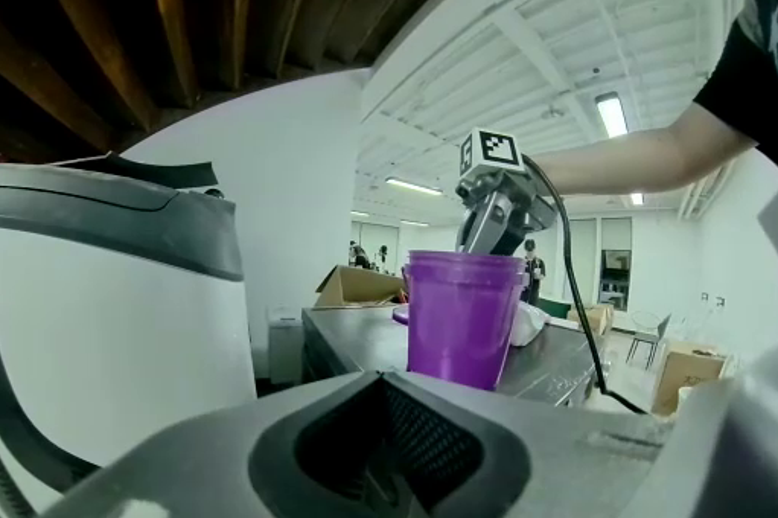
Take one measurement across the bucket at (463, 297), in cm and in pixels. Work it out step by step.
True size ≈ 12.8 cm
Edge pixels: (410, 302), (511, 326)
Size in pixels = √((511 - 410)² + (326 - 302)²) = 104 px
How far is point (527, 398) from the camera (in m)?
0.224
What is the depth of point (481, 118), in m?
2.229
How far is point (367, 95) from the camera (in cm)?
175.4
